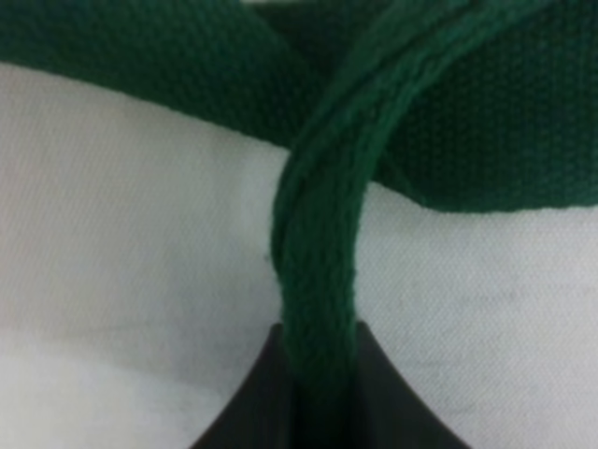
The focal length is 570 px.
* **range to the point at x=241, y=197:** 5.2 in
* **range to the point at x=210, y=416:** 5.7 in
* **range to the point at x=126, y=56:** 4.4 in
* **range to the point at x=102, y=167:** 5.2 in
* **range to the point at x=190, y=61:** 4.3 in
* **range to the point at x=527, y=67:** 4.3 in
